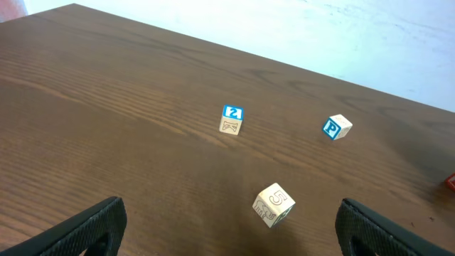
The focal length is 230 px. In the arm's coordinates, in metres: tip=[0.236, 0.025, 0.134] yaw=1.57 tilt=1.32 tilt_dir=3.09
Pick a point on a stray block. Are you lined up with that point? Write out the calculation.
Stray block: at (232, 112)
Going straight down, the gripper lands: below the picture
Offset right in the picture ≈ 0.028 m
Offset up in the picture ≈ 0.219 m
Picture right, in the arm's axes = (cos(yaw), sin(yaw)) = (cos(1.57), sin(1.57)) = (0.001, 1.000)
Picture up, in the arm's axes = (-sin(yaw), cos(yaw)) = (-1.000, 0.001)
Move = offset right · picture right + offset up · picture up = 0.028 · (0.001, 1.000) + 0.219 · (-1.000, 0.001) = (-0.219, 0.028) m
Goal = tip + move = (0.236, 0.025) + (-0.219, 0.028) = (0.017, 0.053) m
Length of the move = √((-0.219)² + 0.028²) = 0.221 m
Lined up (within 0.02 m)? 0.221 ≥ 0.02, so no
